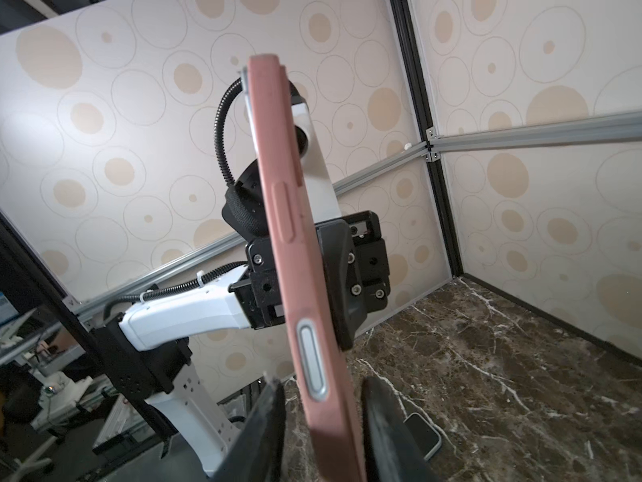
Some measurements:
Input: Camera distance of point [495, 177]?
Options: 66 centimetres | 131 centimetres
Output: 66 centimetres
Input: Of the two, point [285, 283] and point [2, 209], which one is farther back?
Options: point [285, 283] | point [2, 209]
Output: point [2, 209]
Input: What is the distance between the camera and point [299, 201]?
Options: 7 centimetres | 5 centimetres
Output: 7 centimetres
